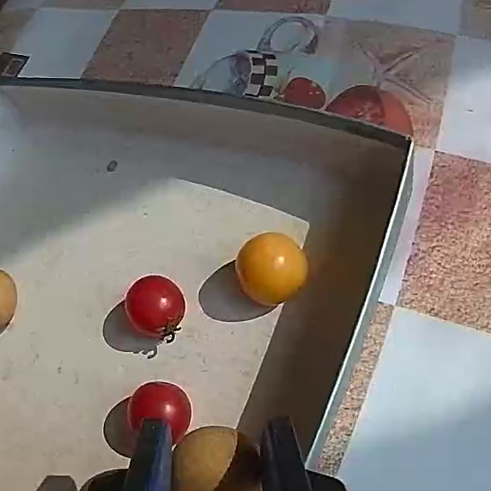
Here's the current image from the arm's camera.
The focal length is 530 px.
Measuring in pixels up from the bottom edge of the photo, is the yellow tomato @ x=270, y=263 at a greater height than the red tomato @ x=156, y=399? yes
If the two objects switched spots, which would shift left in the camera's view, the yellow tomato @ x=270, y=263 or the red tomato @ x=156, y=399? the yellow tomato
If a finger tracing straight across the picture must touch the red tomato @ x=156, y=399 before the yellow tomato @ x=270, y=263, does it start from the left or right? left
